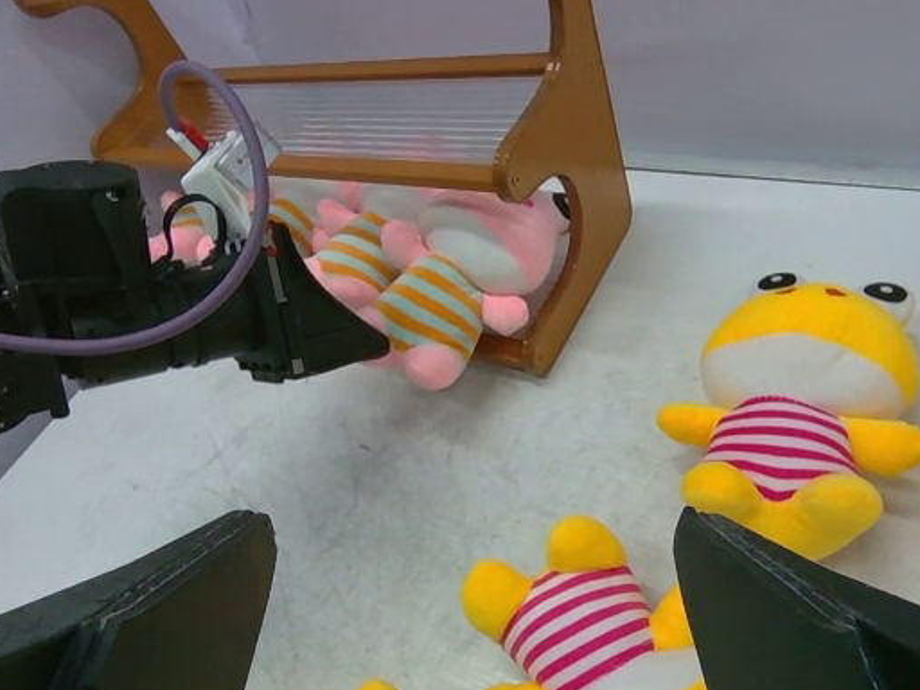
The distance from the camera to the pink toy at <475, 250> comes out to 519 mm.
To grasp the pink-striped shirt at <579, 626>, the gripper must open about 75 mm.
